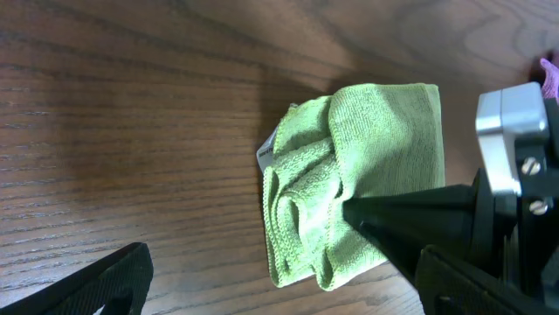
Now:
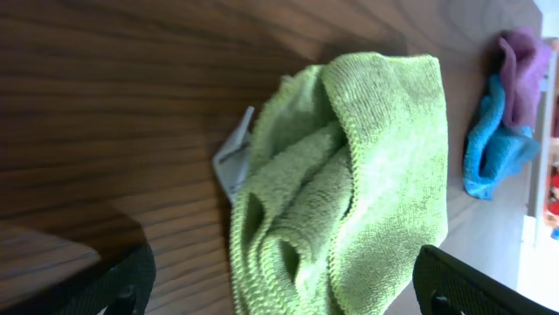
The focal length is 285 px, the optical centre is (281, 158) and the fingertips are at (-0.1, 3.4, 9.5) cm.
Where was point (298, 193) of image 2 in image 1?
[302, 175]
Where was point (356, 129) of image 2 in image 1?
[340, 140]
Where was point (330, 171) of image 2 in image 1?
[325, 163]
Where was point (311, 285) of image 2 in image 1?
[312, 240]
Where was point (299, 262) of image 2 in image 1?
[298, 213]
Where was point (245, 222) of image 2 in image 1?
[270, 190]
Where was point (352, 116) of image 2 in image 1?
[338, 131]
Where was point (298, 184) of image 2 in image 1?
[302, 169]
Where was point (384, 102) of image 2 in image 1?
[367, 121]
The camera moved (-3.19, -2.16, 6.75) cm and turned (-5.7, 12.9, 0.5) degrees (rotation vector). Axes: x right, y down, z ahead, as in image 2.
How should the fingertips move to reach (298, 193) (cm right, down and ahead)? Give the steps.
In image 1: (302, 175)
Lens distortion: small
Without the rotation = (302, 175) rotated by (5.7, -12.9, -0.5) degrees = (237, 147)
Parallax in x = 237 - 298 = -61 px
Pixels from centre = 237 - 281 = -44 px
Depth = (focal length * move right - pixels from centre * move ahead) / parallax = (285 * (-3.19) - (-44) * 6.75) / (-61) = (-909.15 - (-297)) / (-61) = -612.15 / (-61) = 10.0 cm
Right of the camera = (x - centre x) * depth / focal length = (298 - 281) * 10.0 / 285 = 0.6 cm
Down from the camera = (y - centre y) * depth / focal length = (193 - 158) * 10.0 / 285 = 1.2 cm
From the fingertips = (right, down, depth) - fingertips = (0.6, 1.2, 10.0) - (-0.1, 3.4, 9.5) = (0.7, -2.2, 0.5) cm
Is that point where the fingertips would close? maybe
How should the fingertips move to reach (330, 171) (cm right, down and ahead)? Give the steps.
In image 1: (325, 163)
Lens distortion: small
Without the rotation = (325, 163) rotated by (5.7, -12.9, -0.5) degrees = (260, 134)
Parallax in x = 260 - 330 = -70 px
Pixels from centre = 260 - 281 = -21 px
Depth = (focal length * move right - pixels from centre * move ahead) / parallax = (285 * (-3.19) - (-21) * 6.75) / (-70) = (-909.15 - (-141.75)) / (-70) = -767.4 / (-70) = 11.0 cm
Right of the camera = (x - centre x) * depth / focal length = (330 - 281) * 11.0 / 285 = 1.9 cm
Down from the camera = (y - centre y) * depth / focal length = (171 - 158) * 11.0 / 285 = 0.5 cm
From the fingertips = (right, down, depth) - fingertips = (1.9, 0.5, 11.0) - (-0.1, 3.4, 9.5) = (2.0, -2.9, 1.5) cm
Is that point where the fingertips would close? no
